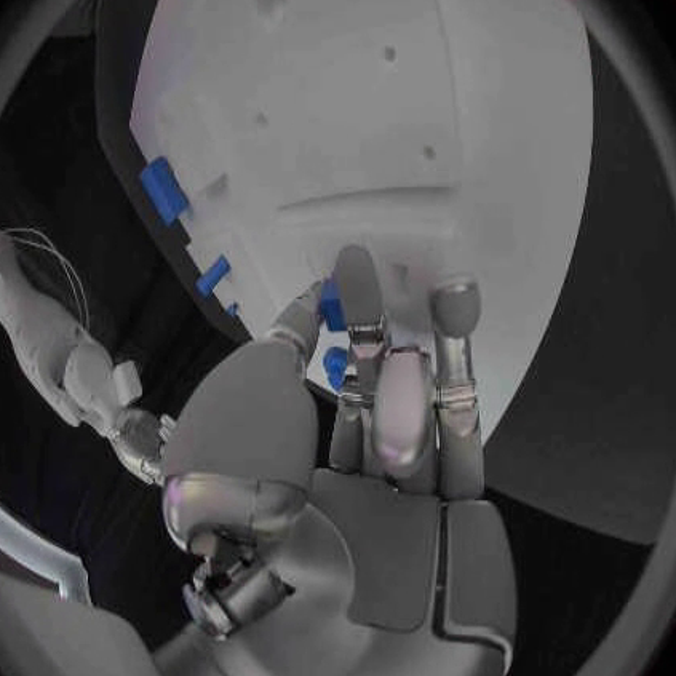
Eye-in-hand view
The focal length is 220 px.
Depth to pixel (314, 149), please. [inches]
About 3.7 inches from the camera.

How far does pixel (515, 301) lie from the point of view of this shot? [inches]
3.5 inches or so.

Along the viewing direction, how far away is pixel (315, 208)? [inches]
Looks like 5.0 inches.

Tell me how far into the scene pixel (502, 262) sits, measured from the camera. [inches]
3.3 inches or so.

